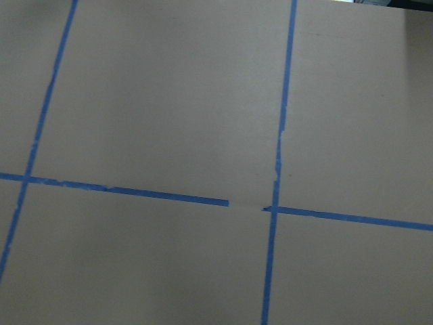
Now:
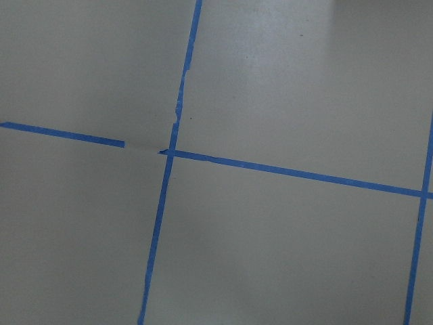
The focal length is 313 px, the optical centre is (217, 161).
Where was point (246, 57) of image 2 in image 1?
[335, 117]
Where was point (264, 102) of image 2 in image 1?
[358, 157]
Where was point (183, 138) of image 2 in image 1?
[284, 195]
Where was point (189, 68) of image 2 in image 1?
[283, 128]
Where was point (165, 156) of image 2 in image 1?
[269, 213]
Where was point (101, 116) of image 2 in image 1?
[204, 177]
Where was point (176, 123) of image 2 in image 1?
[277, 181]
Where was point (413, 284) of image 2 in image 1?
out of view
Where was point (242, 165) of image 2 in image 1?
[346, 219]
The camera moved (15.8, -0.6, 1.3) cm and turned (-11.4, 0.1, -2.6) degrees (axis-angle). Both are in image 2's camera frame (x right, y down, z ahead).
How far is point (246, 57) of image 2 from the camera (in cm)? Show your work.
Match in image 1: (335, 117)
Lens distortion: small
Corrected for the turn = (335, 117) rotated by (11.4, -0.1, 2.6) degrees = (343, 57)
Disparity in x = 343 - 246 = 97 px
Pixels from centre = 343 - 217 = 126 px
Depth = (focal length * move right - pixels from centre * move ahead) / disparity = (313 * 15.8 - 126 * 1.3) / 97 = (4945.4 - 163.8) / 97 = 4781.6 / 97 = 49.3 cm
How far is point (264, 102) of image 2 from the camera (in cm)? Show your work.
Match in image 1: (358, 157)
Lens distortion: small
Corrected for the turn = (358, 157) rotated by (11.4, -0.1, 2.6) degrees = (362, 100)
Disparity in x = 362 - 264 = 98 px
Pixels from centre = 362 - 217 = 145 px
Depth = (focal length * move right - pixels from centre * move ahead) / disparity = (313 * 15.8 - 145 * 1.3) / 98 = (4945.4 - 188.5) / 98 = 4756.9 / 98 = 48.5 cm
